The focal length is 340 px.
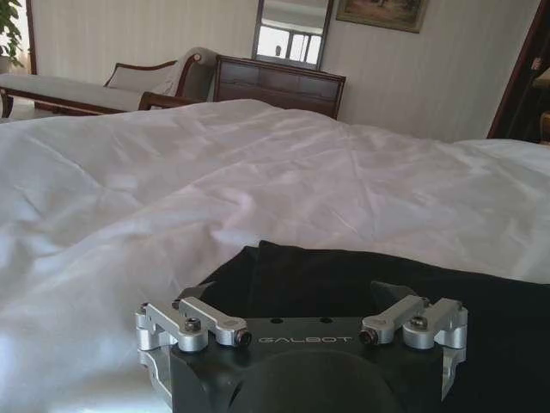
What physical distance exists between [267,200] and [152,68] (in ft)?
11.868

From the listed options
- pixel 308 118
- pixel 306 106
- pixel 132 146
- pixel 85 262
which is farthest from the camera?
pixel 306 106

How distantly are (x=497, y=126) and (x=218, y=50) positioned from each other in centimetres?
283.6

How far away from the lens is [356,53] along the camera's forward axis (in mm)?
3280

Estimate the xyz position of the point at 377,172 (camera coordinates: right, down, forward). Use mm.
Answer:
(181, -69, 606)

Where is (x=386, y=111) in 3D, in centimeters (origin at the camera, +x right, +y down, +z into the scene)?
(111.3, -101.2, 342.7)

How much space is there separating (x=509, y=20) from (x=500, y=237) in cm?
366.4

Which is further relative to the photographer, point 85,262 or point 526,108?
point 526,108

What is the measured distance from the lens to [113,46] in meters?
3.473

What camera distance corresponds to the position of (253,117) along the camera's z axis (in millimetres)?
1095

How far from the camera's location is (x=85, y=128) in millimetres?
410

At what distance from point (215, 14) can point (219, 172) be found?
3.444 meters

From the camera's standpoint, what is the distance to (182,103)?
5.505ft

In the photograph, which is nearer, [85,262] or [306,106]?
[85,262]

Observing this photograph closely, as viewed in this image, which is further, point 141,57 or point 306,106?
point 141,57

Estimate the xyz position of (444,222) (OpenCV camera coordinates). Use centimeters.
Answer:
(21.5, 1.4, 43.1)

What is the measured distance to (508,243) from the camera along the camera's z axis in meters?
0.407

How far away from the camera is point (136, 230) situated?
267 mm

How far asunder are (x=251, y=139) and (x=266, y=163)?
20.1 cm

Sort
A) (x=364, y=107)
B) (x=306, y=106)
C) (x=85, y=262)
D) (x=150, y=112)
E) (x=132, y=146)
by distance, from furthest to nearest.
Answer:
(x=364, y=107), (x=306, y=106), (x=150, y=112), (x=132, y=146), (x=85, y=262)

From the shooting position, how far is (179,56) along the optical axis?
344.5 centimetres

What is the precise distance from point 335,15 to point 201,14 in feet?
4.264

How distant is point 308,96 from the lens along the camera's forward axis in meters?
3.015
